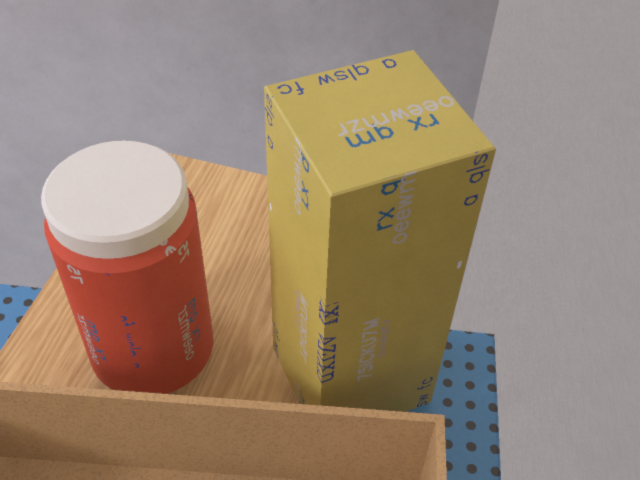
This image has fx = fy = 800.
how far away is the spot at pixel 543,361 from the camera in this shot
In inches, please. Return JSON. -> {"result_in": 62.1}
Report the point-to-point distance between the box at 369,228 and the jar at 131,264. In inches, please. Return JSON. -> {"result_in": 4.7}
Work out whether the box at 369,228 or the jar at 131,264 is the more distant one. Return JSON. -> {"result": "jar"}
What depth would a depth sensor at the camera report for the spot at pixel 174,322 in inches? Return JSON. -> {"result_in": 16.0}
Guess how far the spot at pixel 13,365 is from the lens. In inches, please. Return JSON. -> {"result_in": 18.3}
How far from the camera would you say the spot at pixel 628,438 is in inches? Return JSON. -> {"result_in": 57.9}
